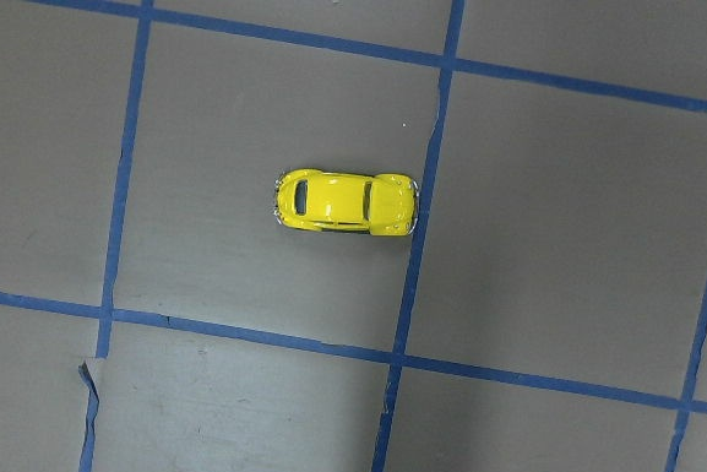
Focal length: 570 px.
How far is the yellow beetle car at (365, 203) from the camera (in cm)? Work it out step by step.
Actual size ~ 11.0 cm
Edge pixels: (274, 198), (416, 206)
Apparent size = sqrt((416 - 274)**2 + (206 - 198)**2) = 142 px
Depth = focal length * actual size / apparent size = 570 * 11.0 / 142 = 44.2 cm
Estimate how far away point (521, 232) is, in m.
0.459
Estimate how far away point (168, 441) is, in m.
0.476
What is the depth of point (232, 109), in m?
0.452
